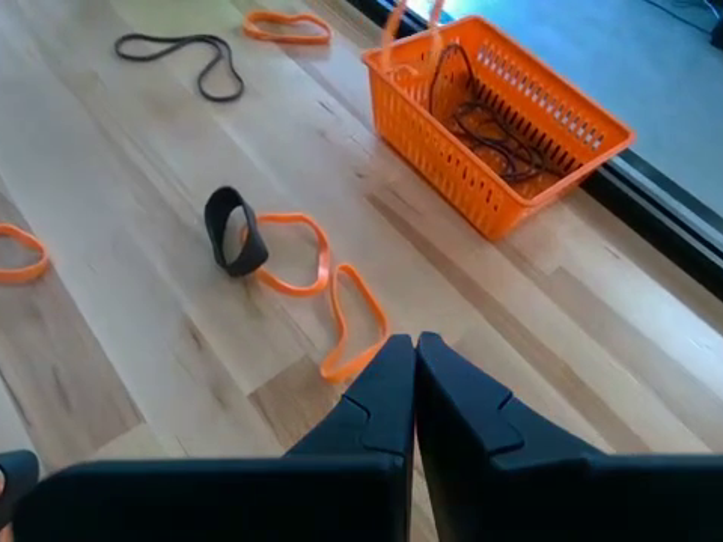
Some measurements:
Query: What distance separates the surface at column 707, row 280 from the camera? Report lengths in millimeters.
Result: 315 mm
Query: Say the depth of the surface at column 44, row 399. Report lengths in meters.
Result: 0.234 m
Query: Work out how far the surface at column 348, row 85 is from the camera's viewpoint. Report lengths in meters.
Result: 0.387 m
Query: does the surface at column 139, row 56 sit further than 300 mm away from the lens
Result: Yes
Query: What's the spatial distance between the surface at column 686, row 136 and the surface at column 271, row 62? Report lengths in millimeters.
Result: 1949 mm
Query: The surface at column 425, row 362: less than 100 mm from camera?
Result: Yes
